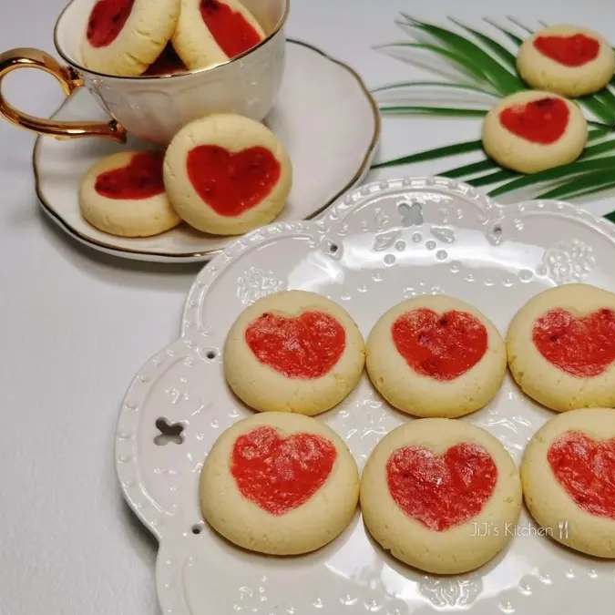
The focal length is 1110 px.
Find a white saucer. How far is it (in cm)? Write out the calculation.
Location: (299, 119)
Opposite edges: (42, 204), (378, 117)
Size in the image = sqrt((378 - 42)^2 + (204 - 117)^2) = 347 px
Physical size ≈ 13.7 cm
Depth = focal length * physical size / size in the image = 1110 * 13.7 / 347 = 43.8 cm
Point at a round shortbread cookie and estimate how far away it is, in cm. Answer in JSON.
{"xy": [603, 483], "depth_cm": 33.5}
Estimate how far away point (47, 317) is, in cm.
40.7
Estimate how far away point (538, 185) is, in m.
0.445
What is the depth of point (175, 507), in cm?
33.7
